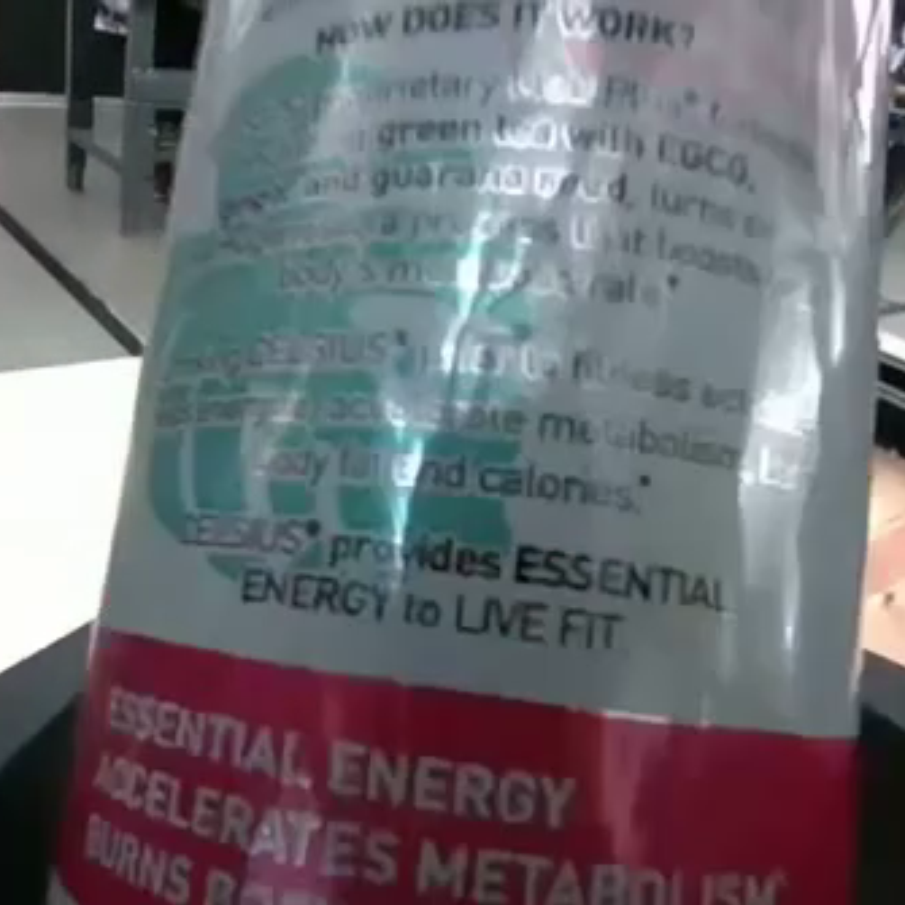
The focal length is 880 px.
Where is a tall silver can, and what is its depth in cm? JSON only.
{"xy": [503, 514], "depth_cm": 5.9}
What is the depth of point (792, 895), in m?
0.059
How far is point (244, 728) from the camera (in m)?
0.060
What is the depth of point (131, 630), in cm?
6.8
